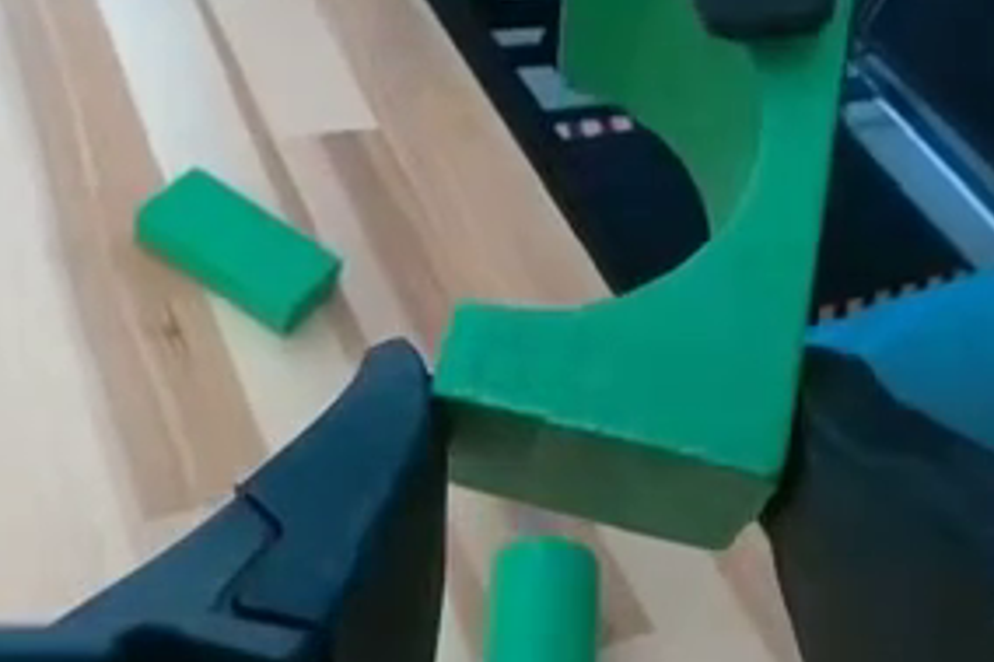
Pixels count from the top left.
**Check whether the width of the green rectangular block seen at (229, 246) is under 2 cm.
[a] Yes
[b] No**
[b]

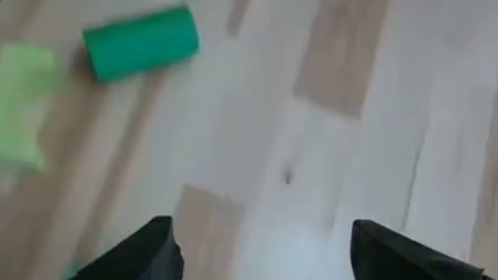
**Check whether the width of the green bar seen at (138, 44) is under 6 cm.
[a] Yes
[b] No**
[a]

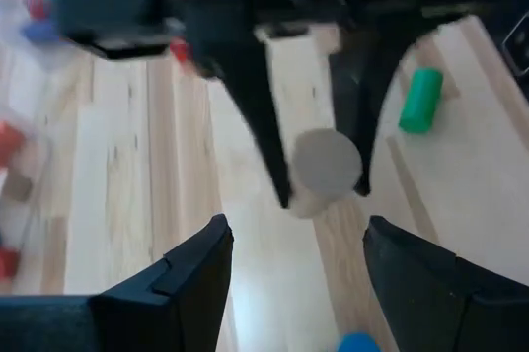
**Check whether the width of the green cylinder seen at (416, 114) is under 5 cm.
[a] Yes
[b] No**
[a]

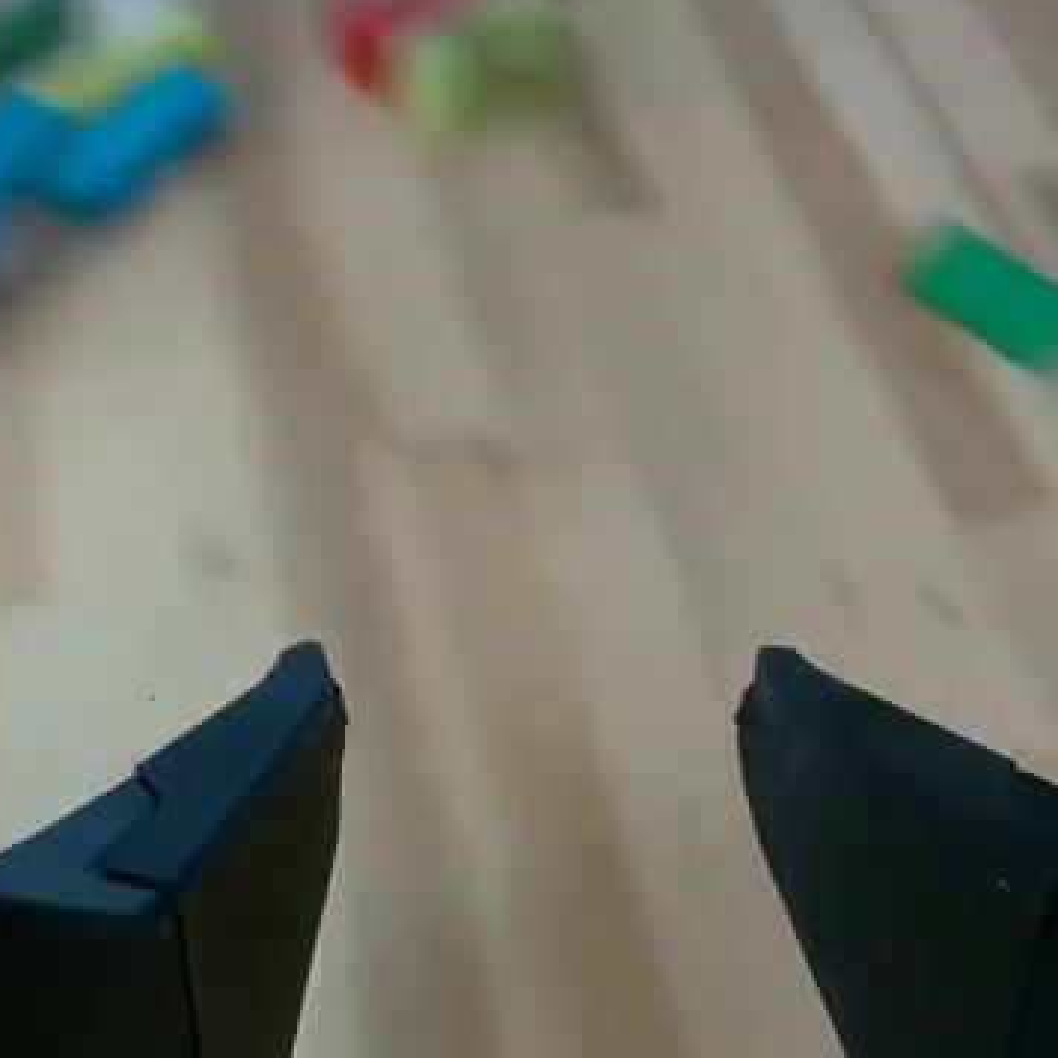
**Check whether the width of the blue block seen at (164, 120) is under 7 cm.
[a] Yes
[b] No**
[a]

